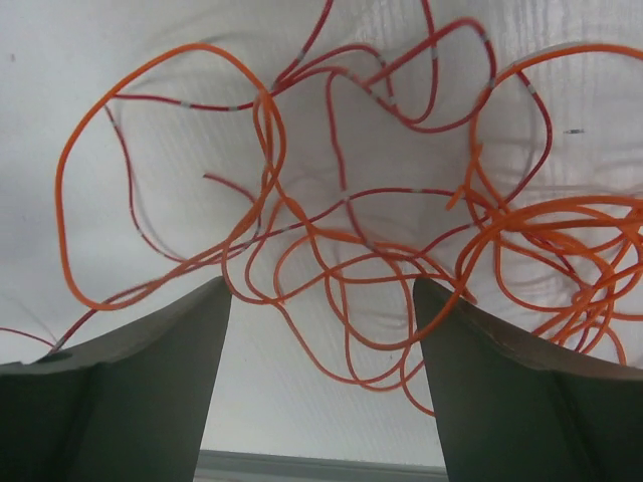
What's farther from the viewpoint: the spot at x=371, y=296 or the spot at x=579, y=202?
the spot at x=371, y=296
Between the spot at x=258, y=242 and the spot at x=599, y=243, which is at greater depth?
the spot at x=258, y=242
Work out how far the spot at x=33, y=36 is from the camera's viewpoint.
0.154 m
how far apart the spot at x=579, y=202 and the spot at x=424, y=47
0.073 m
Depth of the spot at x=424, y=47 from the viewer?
0.120 m
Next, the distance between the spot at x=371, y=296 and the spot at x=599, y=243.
0.087 m
